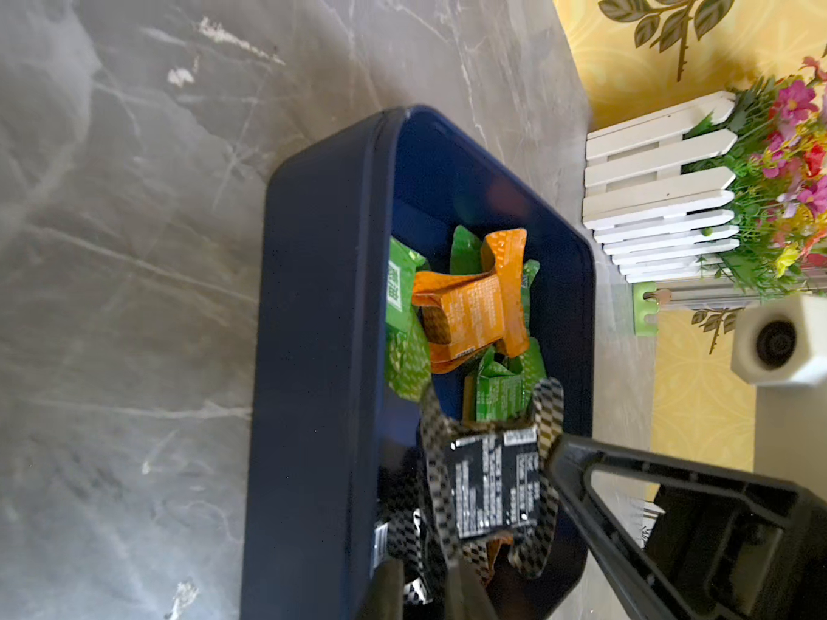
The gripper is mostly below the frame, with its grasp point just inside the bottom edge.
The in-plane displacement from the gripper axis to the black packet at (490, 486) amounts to 3 cm right and 3 cm down.
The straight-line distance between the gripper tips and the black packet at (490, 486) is 7 cm.
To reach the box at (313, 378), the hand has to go left.
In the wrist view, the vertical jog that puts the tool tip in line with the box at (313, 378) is 3 cm up.
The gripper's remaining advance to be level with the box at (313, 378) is 4 cm.
